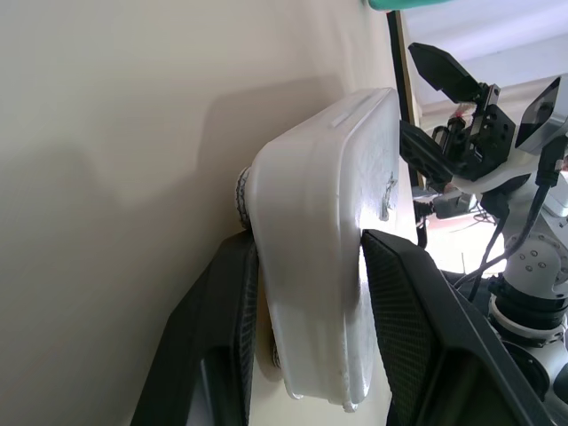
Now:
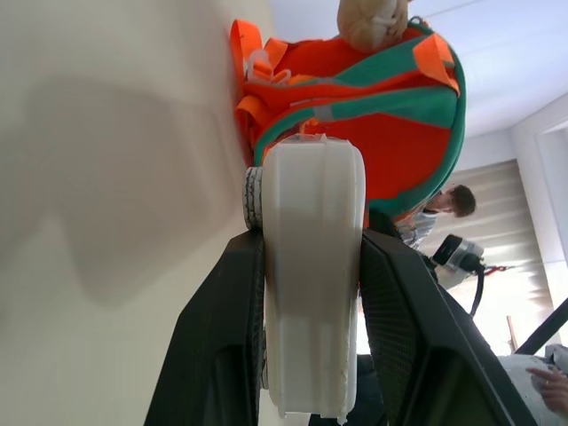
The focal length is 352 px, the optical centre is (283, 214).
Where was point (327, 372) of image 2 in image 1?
moved
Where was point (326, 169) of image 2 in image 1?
moved
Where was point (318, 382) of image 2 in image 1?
moved
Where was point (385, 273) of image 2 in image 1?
on the gripper
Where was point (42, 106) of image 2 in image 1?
out of view
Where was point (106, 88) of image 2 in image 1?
out of view
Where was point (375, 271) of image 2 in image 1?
on the gripper
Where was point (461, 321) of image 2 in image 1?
on the gripper
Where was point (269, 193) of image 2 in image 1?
moved
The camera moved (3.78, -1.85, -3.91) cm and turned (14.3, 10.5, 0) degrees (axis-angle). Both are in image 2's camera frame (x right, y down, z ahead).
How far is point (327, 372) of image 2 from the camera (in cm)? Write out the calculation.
Same point in image 1: it moved, so can't triangulate
Estimated depth ≈ 10.0 cm
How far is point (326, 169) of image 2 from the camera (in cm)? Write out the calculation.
Same point in image 1: it moved, so can't triangulate
Estimated depth ≈ 8.8 cm
